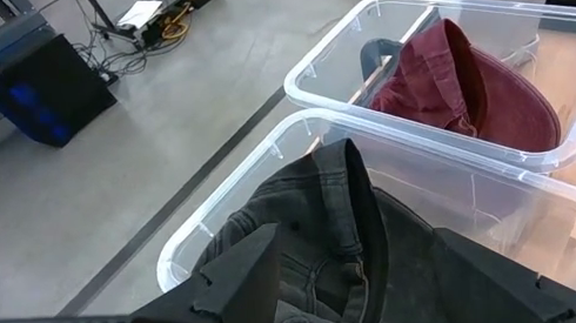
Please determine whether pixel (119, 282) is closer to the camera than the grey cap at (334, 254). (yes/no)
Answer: no
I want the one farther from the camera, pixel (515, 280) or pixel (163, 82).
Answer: pixel (163, 82)
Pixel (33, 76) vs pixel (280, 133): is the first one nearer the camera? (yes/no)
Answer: no
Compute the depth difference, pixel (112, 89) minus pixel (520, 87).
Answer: 238.6 centimeters
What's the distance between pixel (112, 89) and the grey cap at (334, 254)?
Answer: 273.6 centimeters
